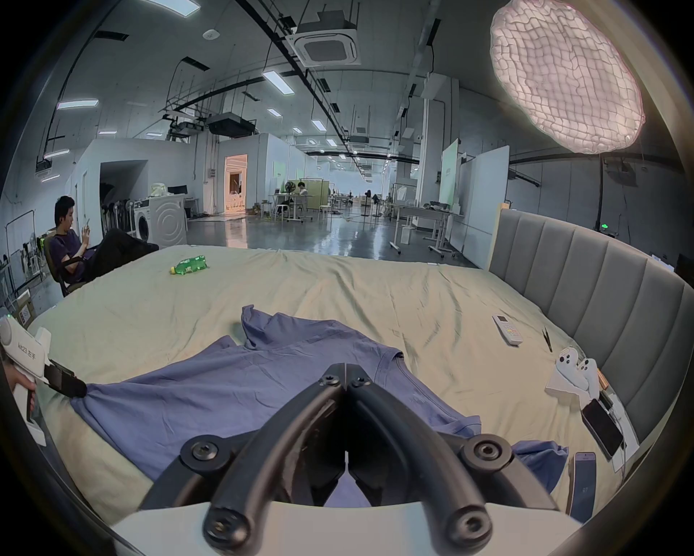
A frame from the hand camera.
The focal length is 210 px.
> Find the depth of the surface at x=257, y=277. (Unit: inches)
Around 26.8 in
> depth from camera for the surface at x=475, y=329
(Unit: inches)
Around 18.5 in
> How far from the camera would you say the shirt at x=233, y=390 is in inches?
Around 10.4 in
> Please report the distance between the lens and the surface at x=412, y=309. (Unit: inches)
Around 22.0 in
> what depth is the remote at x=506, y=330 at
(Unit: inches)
Around 17.5 in
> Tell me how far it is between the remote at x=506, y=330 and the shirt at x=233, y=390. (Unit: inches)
Around 25.6 in
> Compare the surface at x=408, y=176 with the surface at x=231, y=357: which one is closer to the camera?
The surface at x=231, y=357
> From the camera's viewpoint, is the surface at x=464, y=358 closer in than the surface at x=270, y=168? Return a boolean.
True
